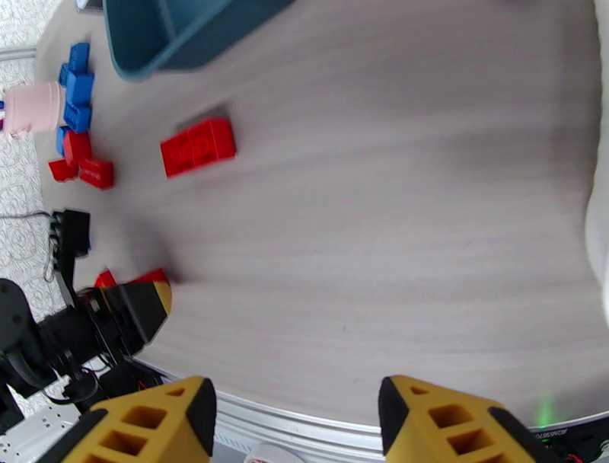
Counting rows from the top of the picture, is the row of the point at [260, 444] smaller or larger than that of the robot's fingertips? The row number is larger for the point at [260, 444].
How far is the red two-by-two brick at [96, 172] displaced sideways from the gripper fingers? Measured left/right from the fingertips, the red two-by-two brick at [96, 172] sits 0.244 m to the left.
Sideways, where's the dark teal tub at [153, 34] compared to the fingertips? For the fingers to line up with the dark teal tub at [153, 34], the hand should shift 0.132 m to the left.
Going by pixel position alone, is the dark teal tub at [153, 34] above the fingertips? Yes.
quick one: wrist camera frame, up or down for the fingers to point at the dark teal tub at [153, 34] In the wrist camera frame, the gripper points at the dark teal tub at [153, 34] by going up.
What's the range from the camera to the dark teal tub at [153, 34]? Measured from the camera, the dark teal tub at [153, 34] is 0.214 m away.
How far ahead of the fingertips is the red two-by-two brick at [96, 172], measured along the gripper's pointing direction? The red two-by-two brick at [96, 172] lies ahead of the gripper tips, along the gripper axis, by 0.255 m.
